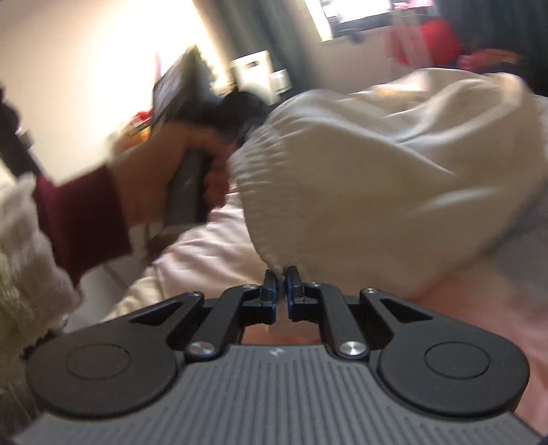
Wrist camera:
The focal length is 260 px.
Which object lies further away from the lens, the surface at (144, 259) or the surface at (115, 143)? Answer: The surface at (144, 259)
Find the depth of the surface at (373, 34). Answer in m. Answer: Approx. 1.3 meters
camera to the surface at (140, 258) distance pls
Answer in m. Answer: Approx. 1.5 meters
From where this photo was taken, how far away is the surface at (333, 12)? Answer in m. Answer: Approx. 1.4 meters
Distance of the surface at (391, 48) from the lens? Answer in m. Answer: Approx. 1.0 meters
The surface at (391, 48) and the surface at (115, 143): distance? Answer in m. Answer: Approx. 1.6 meters
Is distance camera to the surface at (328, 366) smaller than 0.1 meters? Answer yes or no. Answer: Yes
